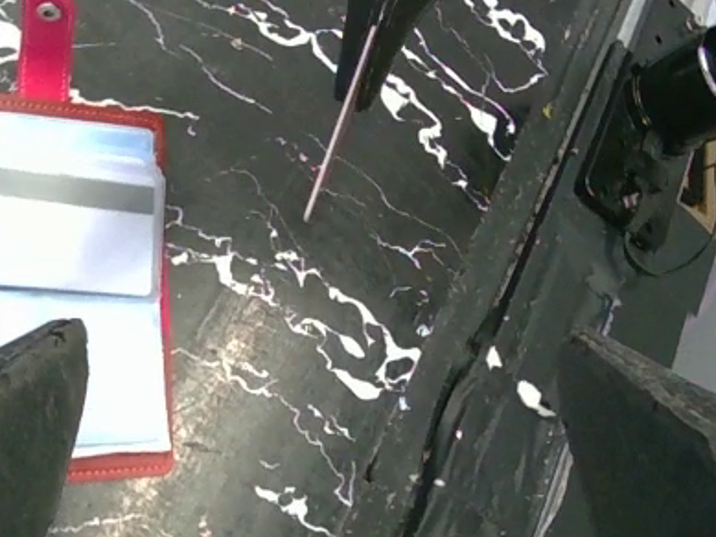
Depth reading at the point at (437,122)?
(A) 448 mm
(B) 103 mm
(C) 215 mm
(A)
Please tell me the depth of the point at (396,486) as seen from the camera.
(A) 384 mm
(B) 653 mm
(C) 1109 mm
(A)
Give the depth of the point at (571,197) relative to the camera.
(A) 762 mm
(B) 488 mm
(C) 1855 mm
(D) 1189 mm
(B)
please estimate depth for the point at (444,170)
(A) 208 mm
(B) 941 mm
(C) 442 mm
(C)
